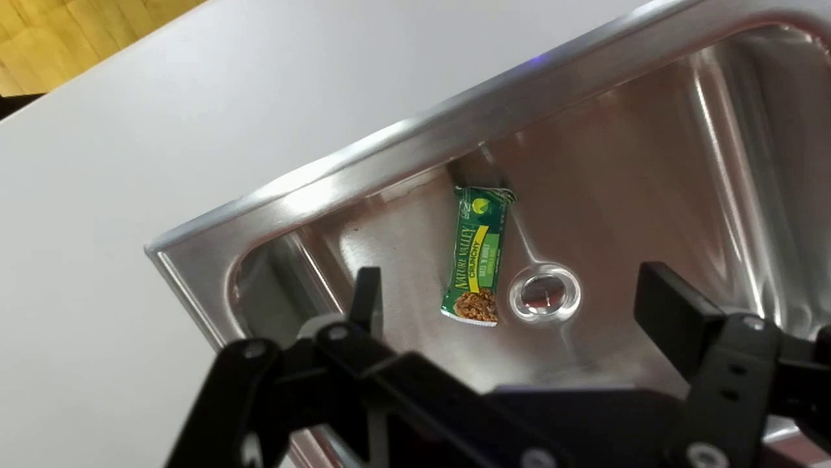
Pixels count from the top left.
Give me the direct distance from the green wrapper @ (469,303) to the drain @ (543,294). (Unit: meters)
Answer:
About 0.073 m.
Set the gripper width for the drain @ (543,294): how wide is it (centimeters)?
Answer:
About 6.7 cm.
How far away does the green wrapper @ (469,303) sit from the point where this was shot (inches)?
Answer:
About 17.4 in.
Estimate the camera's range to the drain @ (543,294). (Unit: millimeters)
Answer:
About 452 mm.
